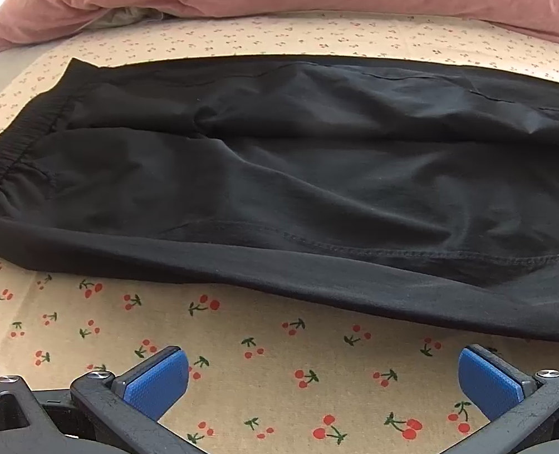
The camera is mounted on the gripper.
please estimate depth for the cherry-print bedsheet at (x=268, y=364)
[millimetres] No need to be exact. Number only. -> 208
How far back from the lens is the gathered elastic waistband at (x=5, y=158), in millimetres? No need to be exact. Number only. -> 340
How far off is the spot at pixel (x=359, y=336) from whoever took this picture, in millimetres? No need to be exact. Number only. -> 219
